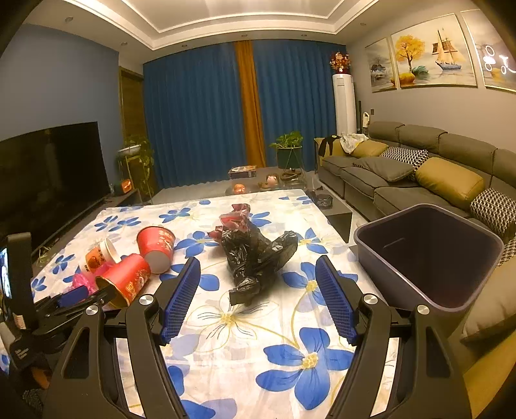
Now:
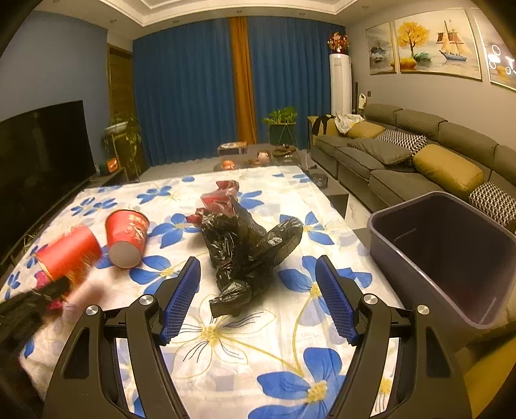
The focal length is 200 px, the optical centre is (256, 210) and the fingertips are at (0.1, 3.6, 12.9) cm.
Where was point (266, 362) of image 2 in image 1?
[271, 337]
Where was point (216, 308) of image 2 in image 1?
[234, 296]
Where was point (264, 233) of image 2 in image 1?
[269, 243]
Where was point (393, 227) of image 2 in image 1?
[379, 237]
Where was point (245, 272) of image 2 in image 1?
[255, 271]
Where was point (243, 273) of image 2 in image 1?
[254, 272]
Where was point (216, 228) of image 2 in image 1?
[233, 240]
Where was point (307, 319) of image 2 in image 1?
[303, 307]
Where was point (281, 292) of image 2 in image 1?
[283, 288]
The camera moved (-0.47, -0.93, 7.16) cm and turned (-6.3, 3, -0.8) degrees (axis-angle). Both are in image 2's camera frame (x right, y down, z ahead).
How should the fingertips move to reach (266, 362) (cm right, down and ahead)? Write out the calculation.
In image 1: (271, 337)
Lens distortion: too large to triangulate
Depth by eye ≈ 13.6 cm
Right of the camera ≈ 0.8 cm
Down from the camera ≈ 13.1 cm
Offset = (right, down, depth) - fingertips = (0.8, 13.1, 13.6) - (0.1, 3.6, 12.9) = (0.7, 9.5, 0.7) cm
Is that point where the fingertips would close? no
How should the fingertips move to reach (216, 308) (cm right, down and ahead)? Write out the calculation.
In image 1: (234, 296)
Lens distortion: too large to triangulate
Depth by eye ≈ 16.1 cm
Right of the camera ≈ -3.6 cm
Down from the camera ≈ 8.8 cm
Offset = (right, down, depth) - fingertips = (-3.6, 8.8, 16.1) - (0.1, 3.6, 12.9) = (-3.7, 5.2, 3.2) cm
Is that point where the fingertips would close? no
